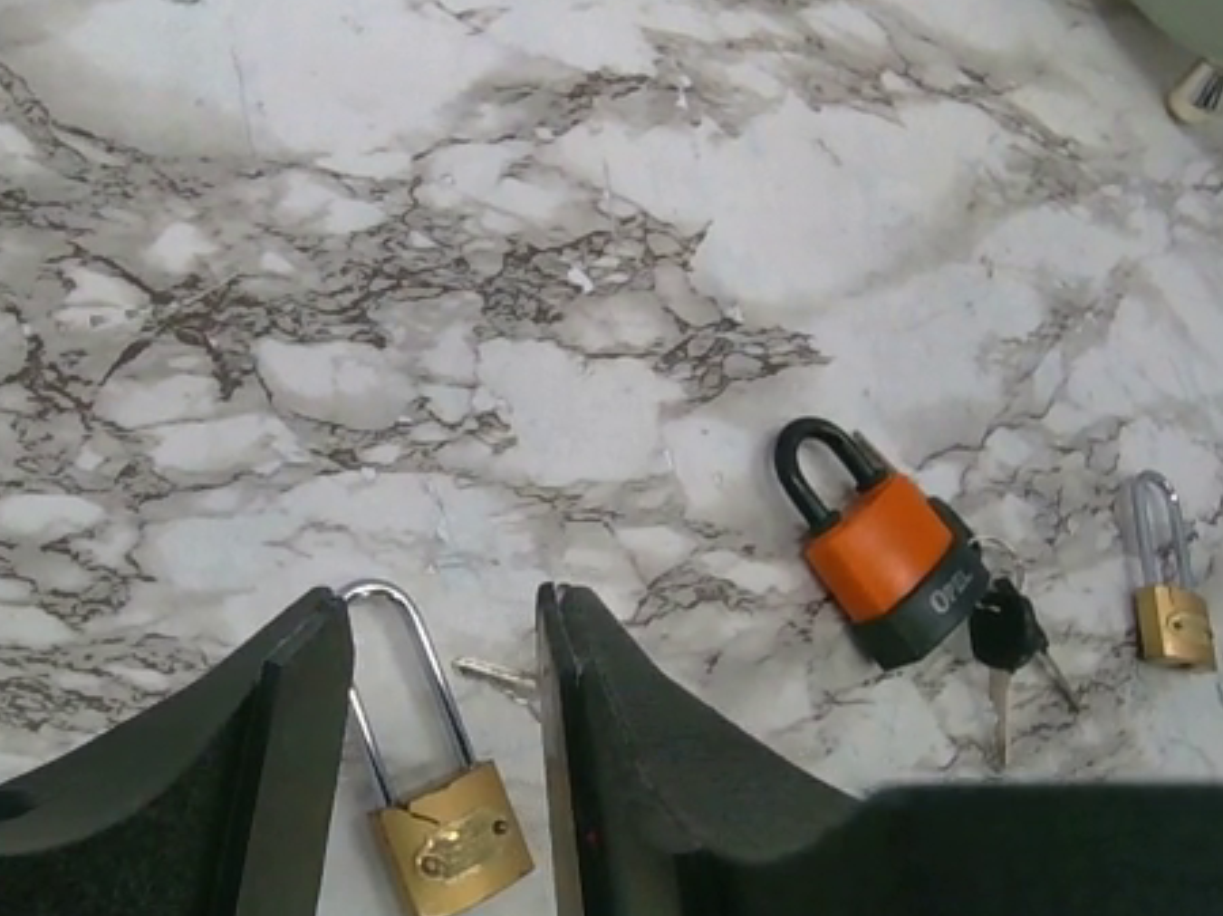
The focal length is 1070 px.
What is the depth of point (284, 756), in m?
0.109
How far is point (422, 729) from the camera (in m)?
0.242
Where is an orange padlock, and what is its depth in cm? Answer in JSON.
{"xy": [898, 558], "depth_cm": 29.7}
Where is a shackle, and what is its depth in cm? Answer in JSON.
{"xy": [457, 732], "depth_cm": 24.4}
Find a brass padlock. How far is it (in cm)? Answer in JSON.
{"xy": [1175, 631], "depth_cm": 36.1}
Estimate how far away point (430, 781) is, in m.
0.239
